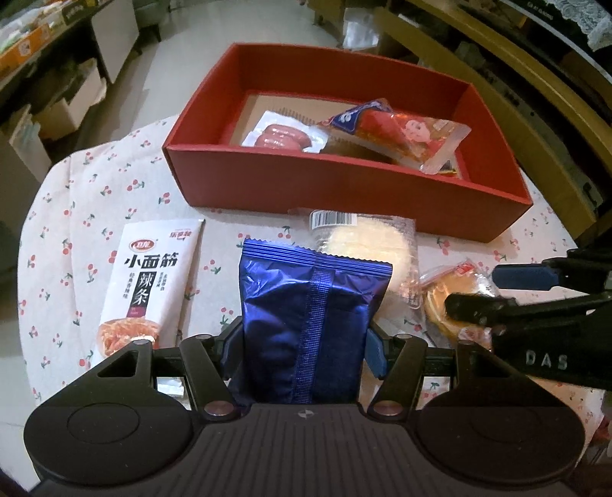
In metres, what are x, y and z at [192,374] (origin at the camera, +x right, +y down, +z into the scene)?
(-0.033, 0.033, 0.073)

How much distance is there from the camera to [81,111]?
0.488 m

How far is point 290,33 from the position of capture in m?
1.044

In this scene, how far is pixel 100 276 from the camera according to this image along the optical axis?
0.191 meters

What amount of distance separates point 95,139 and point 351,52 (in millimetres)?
820

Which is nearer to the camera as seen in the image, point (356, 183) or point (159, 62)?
point (356, 183)

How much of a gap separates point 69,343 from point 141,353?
0.533ft

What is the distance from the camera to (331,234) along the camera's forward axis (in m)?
0.182

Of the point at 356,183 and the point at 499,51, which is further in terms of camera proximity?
the point at 499,51

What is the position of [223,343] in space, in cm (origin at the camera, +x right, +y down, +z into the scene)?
(-3.3, 3.3, 10.6)

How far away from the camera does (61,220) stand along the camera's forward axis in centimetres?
20.1

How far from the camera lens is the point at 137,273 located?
0.179 metres

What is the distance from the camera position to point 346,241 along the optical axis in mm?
178

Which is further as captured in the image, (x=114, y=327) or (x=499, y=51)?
(x=499, y=51)

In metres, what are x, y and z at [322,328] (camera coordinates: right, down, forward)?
(0.008, 0.033, 0.132)

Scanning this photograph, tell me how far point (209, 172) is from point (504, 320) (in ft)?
0.653

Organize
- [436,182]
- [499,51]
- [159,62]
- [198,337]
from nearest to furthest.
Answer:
[198,337]
[436,182]
[499,51]
[159,62]

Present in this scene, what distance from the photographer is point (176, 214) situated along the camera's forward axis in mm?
222

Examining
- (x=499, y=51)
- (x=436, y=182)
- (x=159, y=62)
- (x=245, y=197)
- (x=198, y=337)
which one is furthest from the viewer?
(x=159, y=62)

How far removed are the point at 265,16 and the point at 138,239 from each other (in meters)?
1.701

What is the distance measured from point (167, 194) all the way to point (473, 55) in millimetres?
531

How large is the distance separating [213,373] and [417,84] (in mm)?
342

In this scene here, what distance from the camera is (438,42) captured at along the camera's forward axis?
0.398 metres
